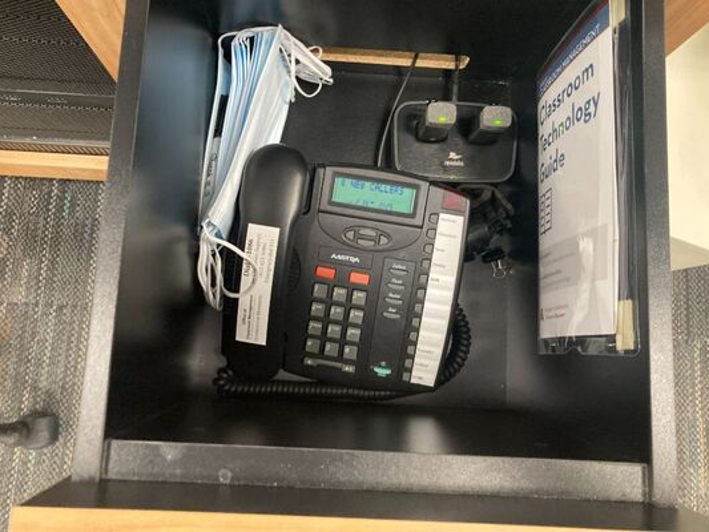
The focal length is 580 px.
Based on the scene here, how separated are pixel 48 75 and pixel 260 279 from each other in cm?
36

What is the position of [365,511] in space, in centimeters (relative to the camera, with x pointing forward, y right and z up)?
(37, 1, -15)

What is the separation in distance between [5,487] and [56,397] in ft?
0.59

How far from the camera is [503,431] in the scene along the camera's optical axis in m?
0.59

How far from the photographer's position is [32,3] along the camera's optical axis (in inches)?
22.2

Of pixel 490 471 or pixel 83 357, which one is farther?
pixel 83 357

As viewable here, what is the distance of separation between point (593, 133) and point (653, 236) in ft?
0.40

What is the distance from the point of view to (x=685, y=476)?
1097 mm

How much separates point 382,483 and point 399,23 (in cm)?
49

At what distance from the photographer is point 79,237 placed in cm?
111

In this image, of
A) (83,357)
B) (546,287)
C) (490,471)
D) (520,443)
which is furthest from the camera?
(83,357)

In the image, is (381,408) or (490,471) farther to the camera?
(381,408)

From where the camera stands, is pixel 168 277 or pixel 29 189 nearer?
pixel 168 277

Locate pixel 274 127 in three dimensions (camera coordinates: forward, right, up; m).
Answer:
(0.68, -0.09, 0.16)

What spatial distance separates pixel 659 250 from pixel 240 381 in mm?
458

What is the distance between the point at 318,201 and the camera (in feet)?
2.11

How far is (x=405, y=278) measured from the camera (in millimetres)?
641

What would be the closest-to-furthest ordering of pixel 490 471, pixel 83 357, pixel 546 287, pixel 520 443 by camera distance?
1. pixel 490 471
2. pixel 520 443
3. pixel 546 287
4. pixel 83 357

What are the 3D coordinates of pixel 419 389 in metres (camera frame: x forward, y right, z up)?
(0.66, 0.07, -0.14)

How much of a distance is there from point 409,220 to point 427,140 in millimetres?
137

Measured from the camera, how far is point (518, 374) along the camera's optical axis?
0.72 metres

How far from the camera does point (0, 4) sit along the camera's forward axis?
1.83 ft

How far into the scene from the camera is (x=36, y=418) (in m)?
1.01
